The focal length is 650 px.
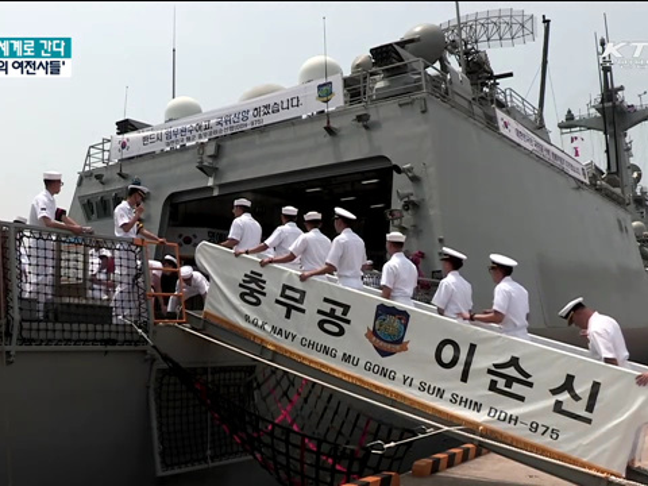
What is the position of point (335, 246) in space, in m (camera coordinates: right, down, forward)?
(0.10, 0.03, 5.47)

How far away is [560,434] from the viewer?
442 centimetres

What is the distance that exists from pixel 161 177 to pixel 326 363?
664 centimetres

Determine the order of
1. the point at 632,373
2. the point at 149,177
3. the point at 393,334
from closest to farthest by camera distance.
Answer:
the point at 632,373
the point at 393,334
the point at 149,177

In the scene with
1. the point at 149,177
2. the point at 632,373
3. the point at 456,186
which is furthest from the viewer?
the point at 149,177

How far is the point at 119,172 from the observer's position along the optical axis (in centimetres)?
1119

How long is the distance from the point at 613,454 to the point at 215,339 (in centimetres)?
323

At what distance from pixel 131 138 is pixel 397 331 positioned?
7.72 metres

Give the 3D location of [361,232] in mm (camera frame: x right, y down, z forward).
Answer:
(842, -231, 14823)

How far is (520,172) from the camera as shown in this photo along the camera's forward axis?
10.9 m

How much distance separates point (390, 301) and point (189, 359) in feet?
5.91

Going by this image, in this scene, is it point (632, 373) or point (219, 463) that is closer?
point (632, 373)

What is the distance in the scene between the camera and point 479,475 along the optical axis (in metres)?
6.19

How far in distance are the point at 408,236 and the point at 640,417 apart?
4.72 metres

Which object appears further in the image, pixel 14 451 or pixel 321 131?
pixel 321 131

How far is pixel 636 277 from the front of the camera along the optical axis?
1564 centimetres

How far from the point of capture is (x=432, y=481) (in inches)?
235

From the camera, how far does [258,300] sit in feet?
18.3

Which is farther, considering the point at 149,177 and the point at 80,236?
the point at 149,177

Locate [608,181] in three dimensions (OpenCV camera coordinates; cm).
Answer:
(788, -170, 1823)

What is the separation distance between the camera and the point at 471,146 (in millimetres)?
9549

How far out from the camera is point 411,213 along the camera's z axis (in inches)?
344

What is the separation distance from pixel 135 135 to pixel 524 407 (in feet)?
28.5
